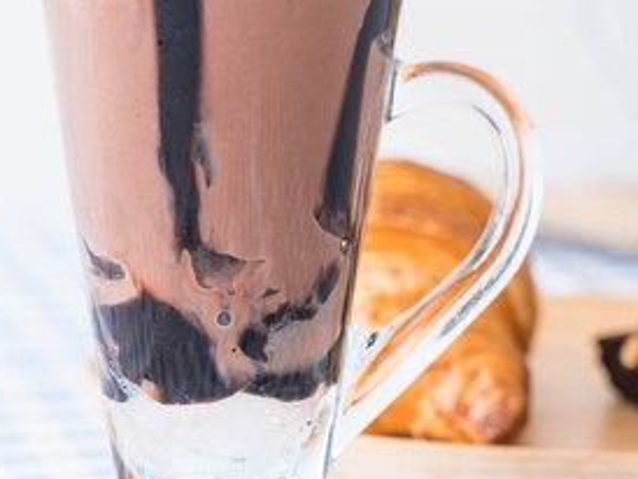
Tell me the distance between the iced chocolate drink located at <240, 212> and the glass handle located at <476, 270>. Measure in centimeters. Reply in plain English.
The distance of the iced chocolate drink located at <240, 212> from the glass handle located at <476, 270> is about 5.8 centimeters.
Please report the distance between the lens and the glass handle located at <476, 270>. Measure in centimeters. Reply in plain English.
The z-distance from the camera to the glass handle located at <476, 270> is 64.6 centimeters.
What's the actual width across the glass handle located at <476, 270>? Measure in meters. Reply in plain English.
The width across the glass handle located at <476, 270> works out to 0.036 meters.
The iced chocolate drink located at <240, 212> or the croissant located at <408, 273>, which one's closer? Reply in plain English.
Between the iced chocolate drink located at <240, 212> and the croissant located at <408, 273>, the nearer to the camera turns out to be the iced chocolate drink.
